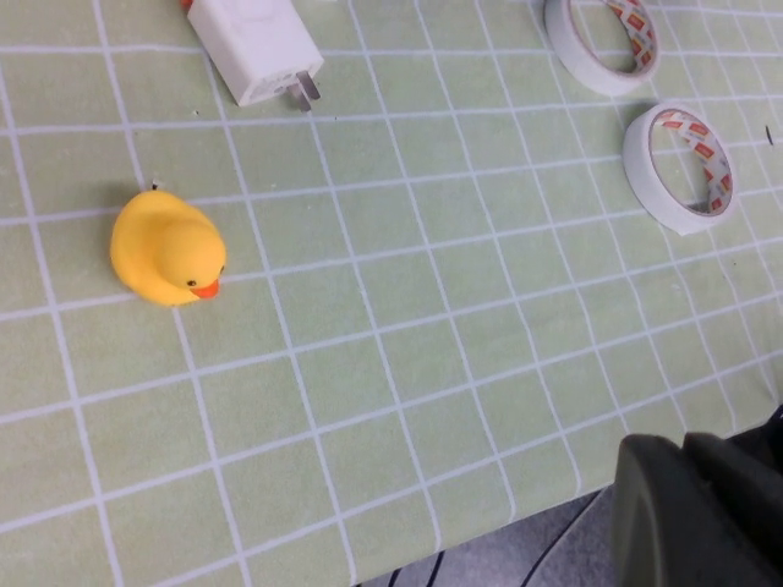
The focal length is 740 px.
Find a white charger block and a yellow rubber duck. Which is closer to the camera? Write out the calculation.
White charger block: pixel (262, 49), depth ≈ 36.2 cm
Yellow rubber duck: pixel (166, 253), depth ≈ 30.1 cm
Comparison: 30.1 < 36.2
Answer: yellow rubber duck
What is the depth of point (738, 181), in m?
0.568
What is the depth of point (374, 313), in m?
0.380
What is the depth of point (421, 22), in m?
0.458
